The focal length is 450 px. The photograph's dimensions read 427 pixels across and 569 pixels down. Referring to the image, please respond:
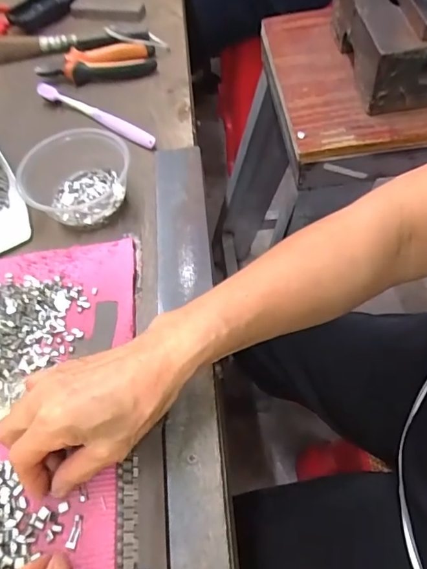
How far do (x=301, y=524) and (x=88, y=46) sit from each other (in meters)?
0.64

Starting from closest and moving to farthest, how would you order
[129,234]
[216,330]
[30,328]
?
[216,330] < [30,328] < [129,234]

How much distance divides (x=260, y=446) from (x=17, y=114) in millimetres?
790

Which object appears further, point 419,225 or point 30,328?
point 30,328

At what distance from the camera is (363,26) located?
52.7cm

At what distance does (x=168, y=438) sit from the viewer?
34.0cm

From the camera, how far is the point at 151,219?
0.45 meters

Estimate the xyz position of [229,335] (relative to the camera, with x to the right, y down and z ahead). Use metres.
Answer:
(0.011, 0.034, 0.304)

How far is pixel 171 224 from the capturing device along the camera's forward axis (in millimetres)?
438

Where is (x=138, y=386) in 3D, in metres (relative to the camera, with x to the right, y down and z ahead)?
(-0.047, 0.063, 0.280)

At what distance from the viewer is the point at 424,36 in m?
0.49

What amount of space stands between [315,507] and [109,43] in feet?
2.08

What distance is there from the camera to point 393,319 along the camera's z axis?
58.0cm

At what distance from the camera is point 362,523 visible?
0.53 m

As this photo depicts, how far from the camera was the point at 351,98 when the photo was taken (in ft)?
1.87

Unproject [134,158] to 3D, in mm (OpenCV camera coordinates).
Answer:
(-88, -141, 506)

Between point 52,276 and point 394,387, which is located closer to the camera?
point 52,276

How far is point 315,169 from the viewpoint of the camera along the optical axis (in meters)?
0.56

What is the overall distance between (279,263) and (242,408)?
0.76 m

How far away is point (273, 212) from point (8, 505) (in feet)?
3.00

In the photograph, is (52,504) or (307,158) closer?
(52,504)

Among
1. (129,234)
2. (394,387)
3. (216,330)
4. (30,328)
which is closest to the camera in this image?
(216,330)
